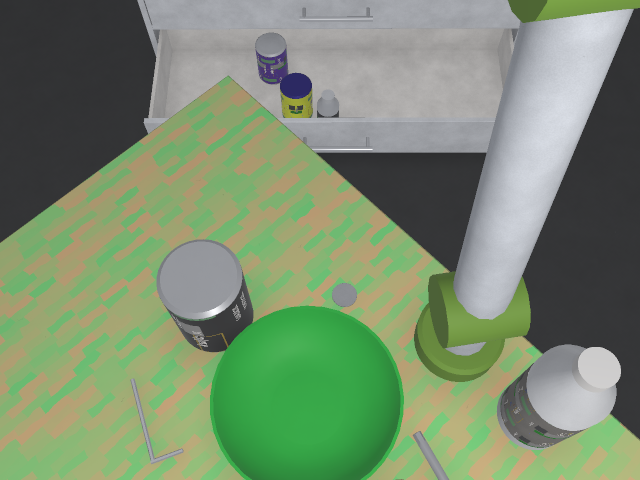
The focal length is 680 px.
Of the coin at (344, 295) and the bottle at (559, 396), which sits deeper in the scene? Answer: the coin
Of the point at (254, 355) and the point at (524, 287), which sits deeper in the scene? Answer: the point at (254, 355)
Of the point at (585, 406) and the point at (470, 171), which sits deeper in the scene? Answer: the point at (470, 171)
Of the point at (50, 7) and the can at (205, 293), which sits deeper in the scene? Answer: the point at (50, 7)
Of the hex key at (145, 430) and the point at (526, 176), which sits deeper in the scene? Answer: the hex key at (145, 430)
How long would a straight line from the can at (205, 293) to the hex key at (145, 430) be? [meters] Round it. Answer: 0.16 metres
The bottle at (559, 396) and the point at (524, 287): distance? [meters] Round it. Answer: 0.09 metres
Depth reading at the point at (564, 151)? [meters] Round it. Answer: 0.38 metres
